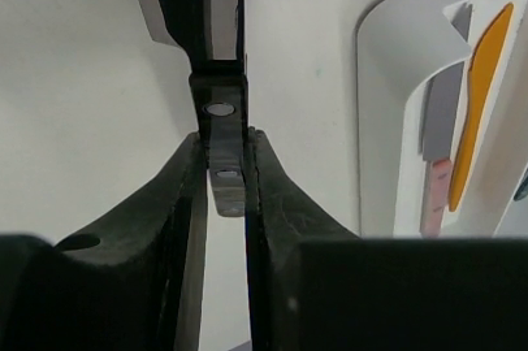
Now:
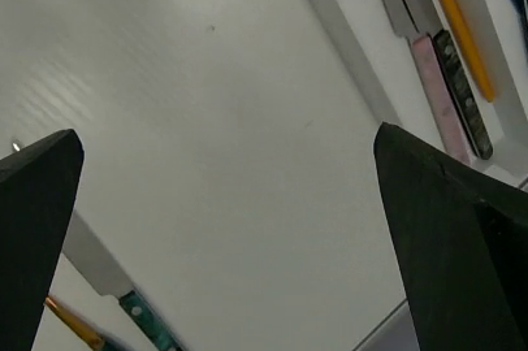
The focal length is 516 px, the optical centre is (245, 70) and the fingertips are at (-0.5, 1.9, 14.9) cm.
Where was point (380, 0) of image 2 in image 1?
[423, 127]
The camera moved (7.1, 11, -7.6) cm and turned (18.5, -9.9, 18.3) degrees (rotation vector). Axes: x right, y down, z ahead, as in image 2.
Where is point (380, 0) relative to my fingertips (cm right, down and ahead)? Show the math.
Same point in image 1: (423, 127)
Lens distortion: small
Without the rotation = (423, 127) rotated by (-18.5, 9.9, -18.3) degrees = (588, 231)
Shift in y = 231 - 0 = 231 px
Pixels from centre = 231 - 70 = 161 px
Depth = (focal length * move down - pixels from centre * move ahead) / shift = (516 * 11 - 161 * (-7.6)) / 231 = (5676 - (-1223.6)) / 231 = 6899.6 / 231 = 29.9 cm
Right of the camera = (x - centre x) * depth / focal length = (380 - 245) * 29.9 / 516 = 7.8 cm
Down from the camera = (y - centre y) * depth / focal length = (0 - 70) * 29.9 / 516 = -4.1 cm
Offset = (right, down, depth) - fingertips = (7.8, -4.1, 29.9) - (-0.5, 1.9, 14.9) = (8.3, -6.0, 15.0) cm
Between the fingers? no
